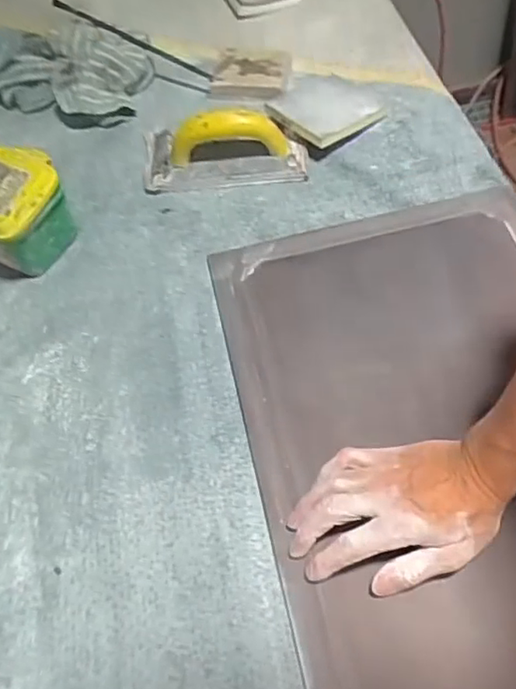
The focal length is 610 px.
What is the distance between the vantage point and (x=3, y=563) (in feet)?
1.72

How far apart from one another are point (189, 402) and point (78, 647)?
8.96 inches

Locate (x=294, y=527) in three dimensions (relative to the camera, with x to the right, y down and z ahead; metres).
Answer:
(0.030, 0.151, 0.492)

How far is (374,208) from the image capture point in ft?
2.27

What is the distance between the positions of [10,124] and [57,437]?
0.50 meters

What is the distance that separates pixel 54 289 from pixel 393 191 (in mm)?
394

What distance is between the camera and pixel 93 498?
547 millimetres

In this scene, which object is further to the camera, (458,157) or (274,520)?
(458,157)

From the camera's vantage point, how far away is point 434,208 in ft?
2.19

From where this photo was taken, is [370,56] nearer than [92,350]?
No

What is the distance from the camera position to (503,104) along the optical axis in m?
1.86

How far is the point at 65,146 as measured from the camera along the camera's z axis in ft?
2.69

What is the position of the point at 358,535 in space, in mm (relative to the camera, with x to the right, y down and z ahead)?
(77, 145, 452)

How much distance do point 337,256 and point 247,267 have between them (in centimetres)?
9.6

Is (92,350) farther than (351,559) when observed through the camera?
Yes

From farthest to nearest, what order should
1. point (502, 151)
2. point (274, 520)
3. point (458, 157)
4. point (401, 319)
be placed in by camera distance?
1. point (502, 151)
2. point (458, 157)
3. point (401, 319)
4. point (274, 520)

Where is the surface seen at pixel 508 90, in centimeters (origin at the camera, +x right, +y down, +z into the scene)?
(73.7, -74.4, 180.4)

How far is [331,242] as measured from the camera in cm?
65.9

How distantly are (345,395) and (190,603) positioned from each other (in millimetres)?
226

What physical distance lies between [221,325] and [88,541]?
0.793ft

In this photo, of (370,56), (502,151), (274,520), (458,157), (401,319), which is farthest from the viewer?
(502,151)

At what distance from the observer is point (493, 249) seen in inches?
24.73

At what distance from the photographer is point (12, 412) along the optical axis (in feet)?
1.98
